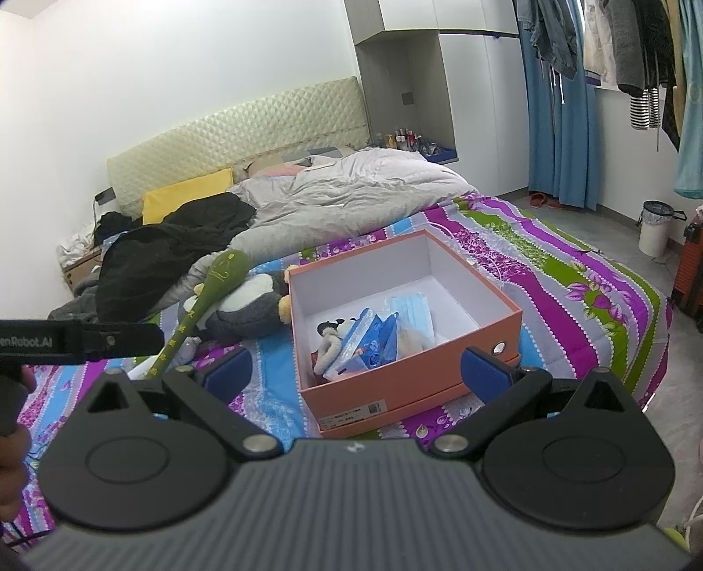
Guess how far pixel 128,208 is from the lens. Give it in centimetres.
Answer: roughly 179.4 centimetres
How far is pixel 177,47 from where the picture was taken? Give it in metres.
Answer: roughly 1.561 metres
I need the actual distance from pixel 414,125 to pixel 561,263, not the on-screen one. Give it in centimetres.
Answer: roughly 190.8 centimetres
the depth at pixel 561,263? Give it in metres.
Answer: roughly 0.652 metres
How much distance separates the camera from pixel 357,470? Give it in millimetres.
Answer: roughly 49 millimetres
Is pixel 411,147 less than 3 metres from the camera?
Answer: yes
